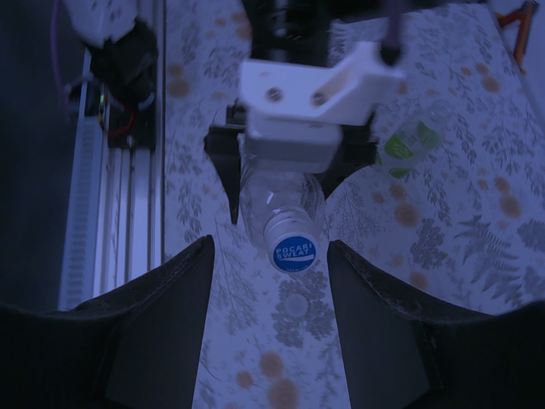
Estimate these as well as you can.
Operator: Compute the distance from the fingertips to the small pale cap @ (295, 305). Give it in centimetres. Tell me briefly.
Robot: It's 33.1 cm.
